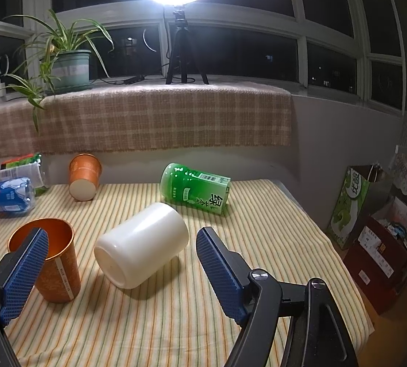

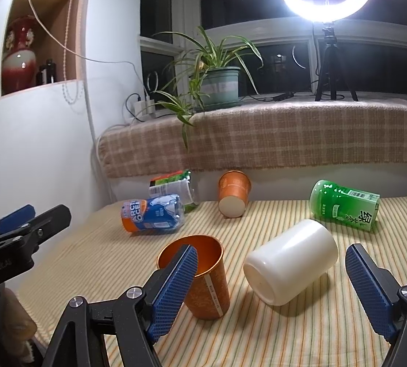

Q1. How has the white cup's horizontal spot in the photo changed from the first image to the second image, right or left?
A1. right

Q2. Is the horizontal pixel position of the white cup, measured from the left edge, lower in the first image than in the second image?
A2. yes

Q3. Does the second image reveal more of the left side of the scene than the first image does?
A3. yes

